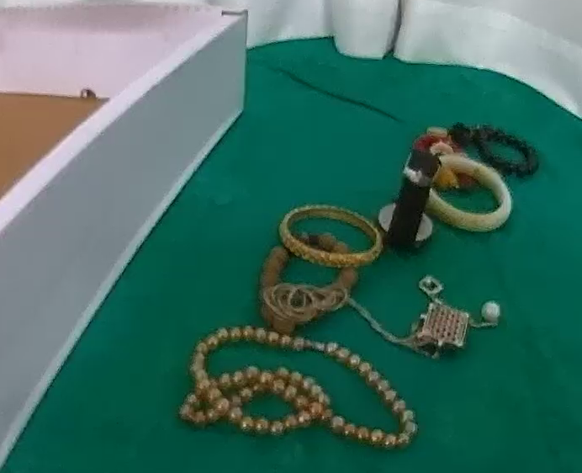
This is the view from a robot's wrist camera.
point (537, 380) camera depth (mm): 270
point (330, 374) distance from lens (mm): 259
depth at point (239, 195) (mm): 371
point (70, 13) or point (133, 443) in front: point (133, 443)
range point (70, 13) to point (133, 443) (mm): 397
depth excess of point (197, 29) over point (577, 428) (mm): 166
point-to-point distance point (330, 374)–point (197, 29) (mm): 307
